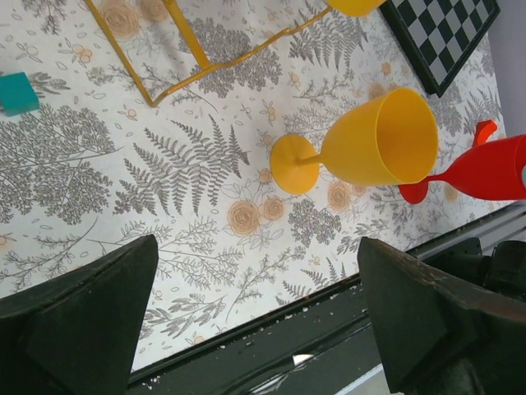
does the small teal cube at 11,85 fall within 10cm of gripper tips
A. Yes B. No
B
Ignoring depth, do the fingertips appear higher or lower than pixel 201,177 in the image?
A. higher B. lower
B
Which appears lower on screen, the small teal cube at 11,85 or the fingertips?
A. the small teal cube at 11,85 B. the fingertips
B
